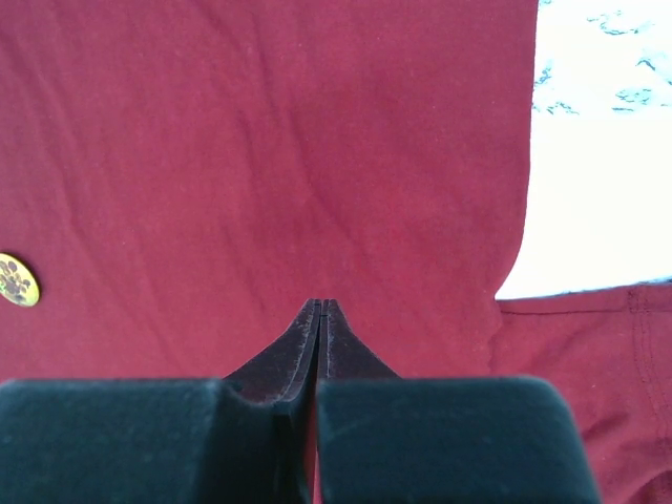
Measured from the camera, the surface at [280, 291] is 26 centimetres away.
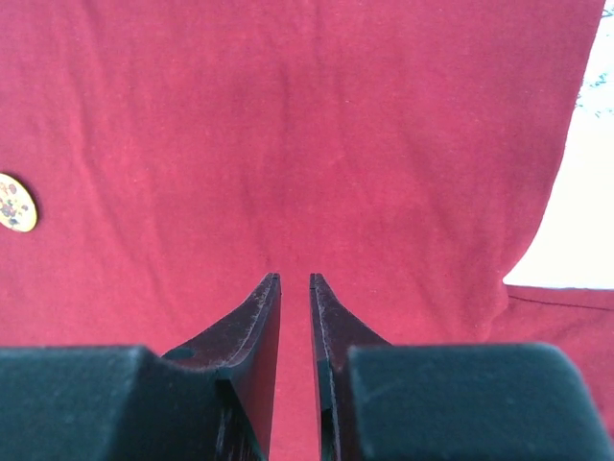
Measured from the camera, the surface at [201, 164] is 23 centimetres away.
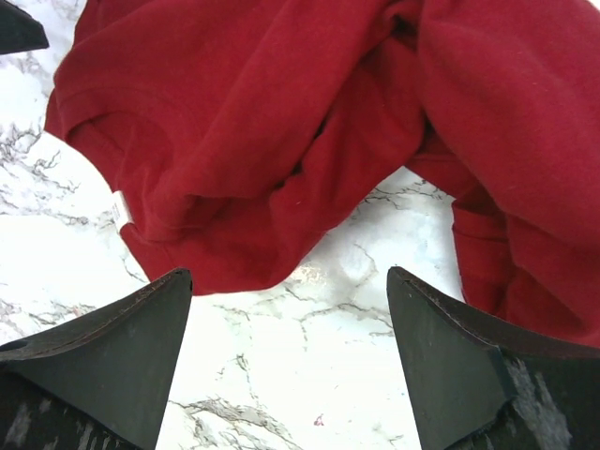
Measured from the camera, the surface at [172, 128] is 22 centimetres away.
